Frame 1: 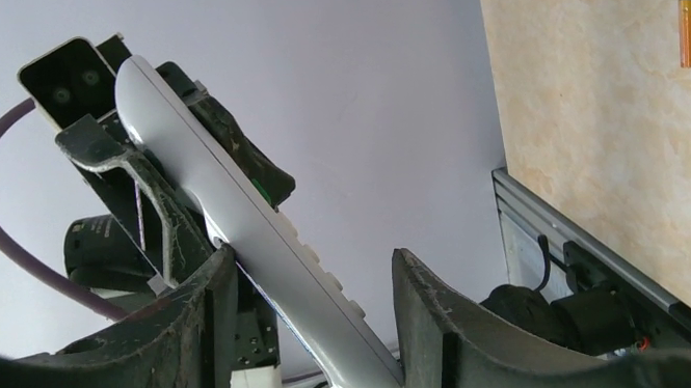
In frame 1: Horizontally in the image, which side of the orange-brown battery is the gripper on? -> left
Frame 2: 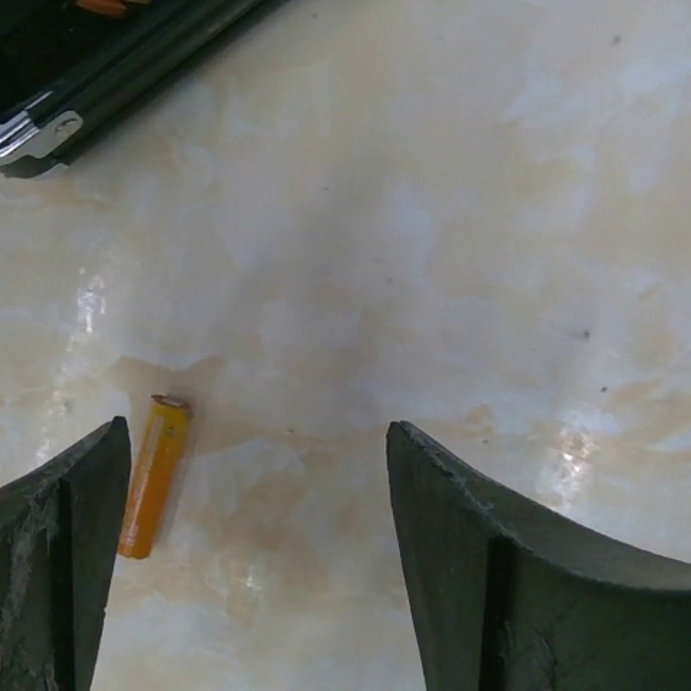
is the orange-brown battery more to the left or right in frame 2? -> left
